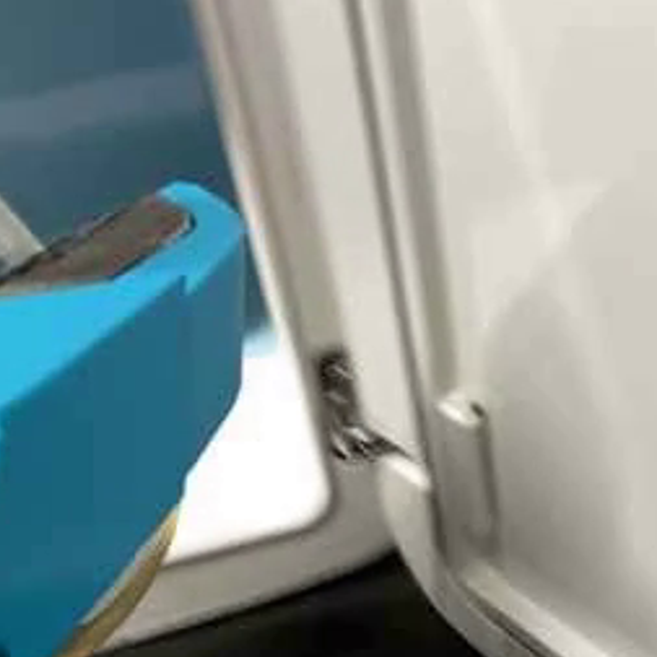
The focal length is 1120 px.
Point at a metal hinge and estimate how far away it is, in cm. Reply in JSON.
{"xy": [354, 440], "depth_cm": 27.7}
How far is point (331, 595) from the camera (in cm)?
33.7
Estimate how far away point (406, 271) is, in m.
0.221
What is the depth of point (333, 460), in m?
0.288
